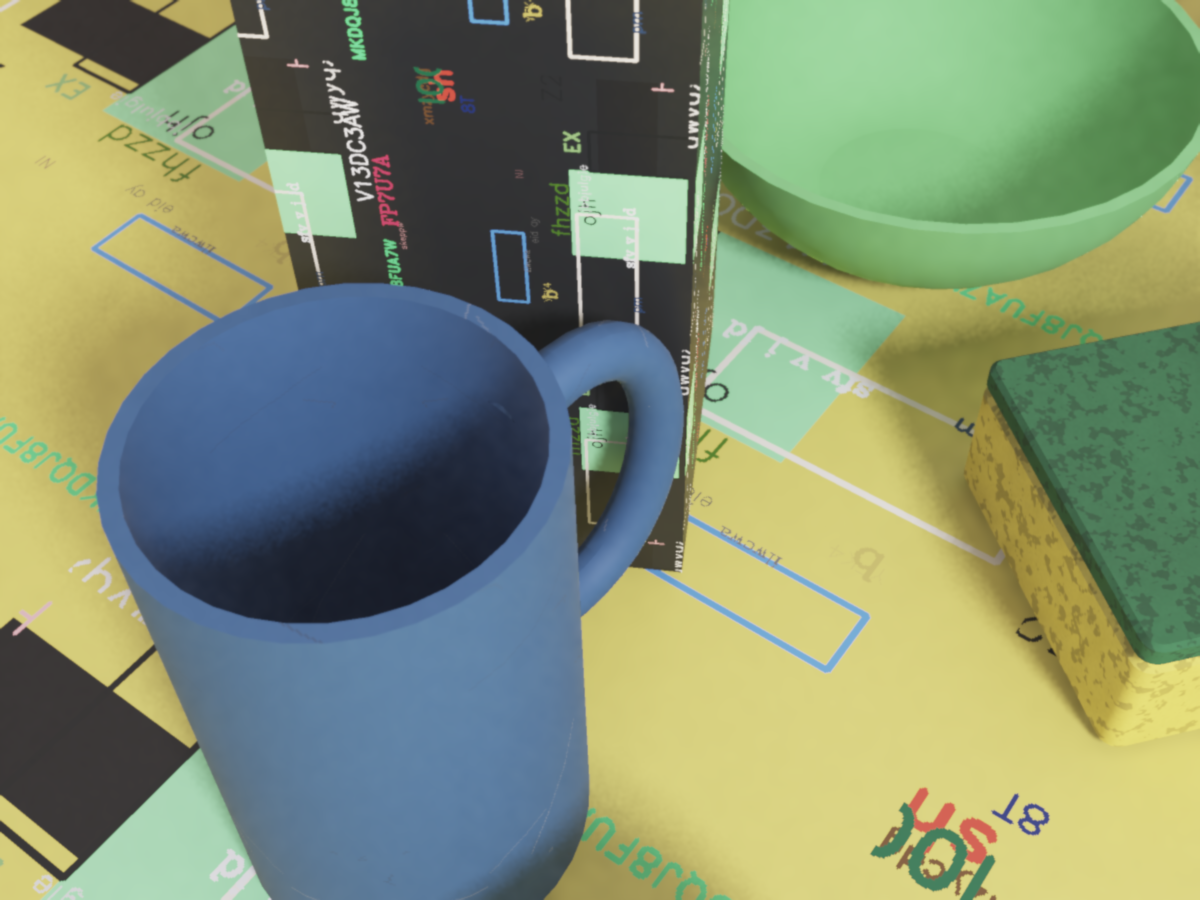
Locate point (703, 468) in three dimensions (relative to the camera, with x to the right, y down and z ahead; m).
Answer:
(0.023, 0.004, 0.335)

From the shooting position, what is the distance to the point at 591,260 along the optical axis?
0.828 ft

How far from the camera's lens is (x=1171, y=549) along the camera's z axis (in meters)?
0.274

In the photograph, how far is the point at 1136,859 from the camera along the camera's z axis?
27.3 centimetres

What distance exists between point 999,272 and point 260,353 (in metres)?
0.176

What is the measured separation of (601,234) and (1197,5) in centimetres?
28.5

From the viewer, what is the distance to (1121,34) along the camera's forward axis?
38.4cm

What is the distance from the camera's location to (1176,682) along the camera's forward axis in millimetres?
271

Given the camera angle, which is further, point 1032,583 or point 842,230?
point 842,230

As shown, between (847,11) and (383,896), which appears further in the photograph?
(847,11)

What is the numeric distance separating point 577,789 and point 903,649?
0.259 feet

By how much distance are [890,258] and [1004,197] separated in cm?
7.2

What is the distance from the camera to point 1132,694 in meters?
0.273

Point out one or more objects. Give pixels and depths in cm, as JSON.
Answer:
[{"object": "bowl", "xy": [956, 129], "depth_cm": 40.5}]

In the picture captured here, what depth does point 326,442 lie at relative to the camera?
0.822ft

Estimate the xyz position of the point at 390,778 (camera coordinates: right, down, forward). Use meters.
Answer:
(-0.030, 0.047, 0.215)

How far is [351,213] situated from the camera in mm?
252

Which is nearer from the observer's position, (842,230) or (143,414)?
(143,414)
